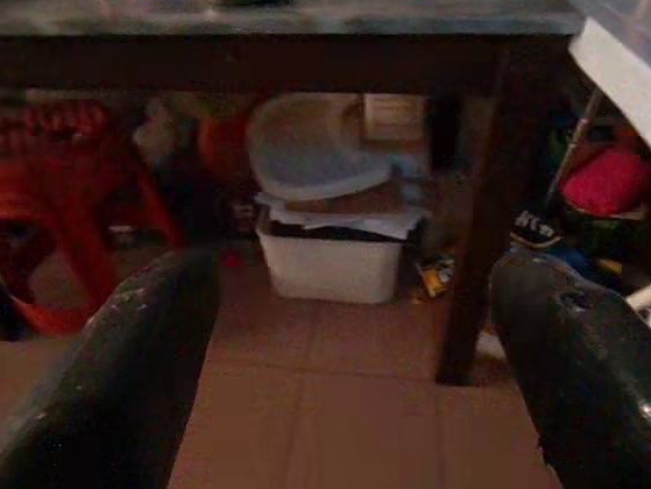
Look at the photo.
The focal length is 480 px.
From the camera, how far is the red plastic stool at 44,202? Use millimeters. 849
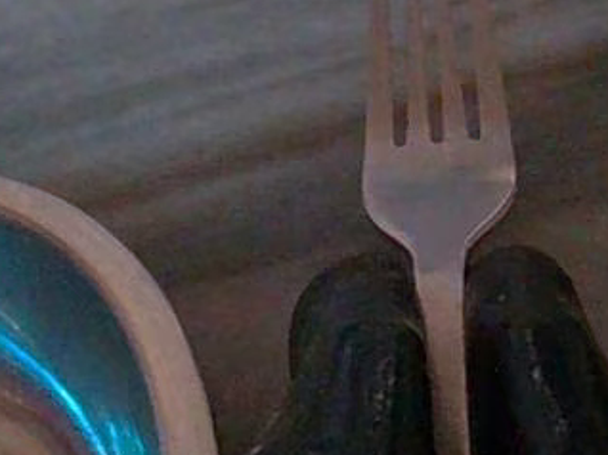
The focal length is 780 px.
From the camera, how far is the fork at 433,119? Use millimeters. 137
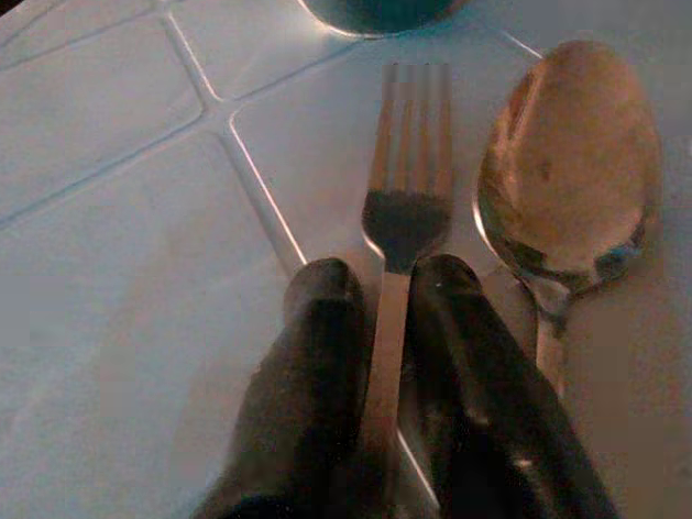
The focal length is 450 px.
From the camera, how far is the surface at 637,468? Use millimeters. 77
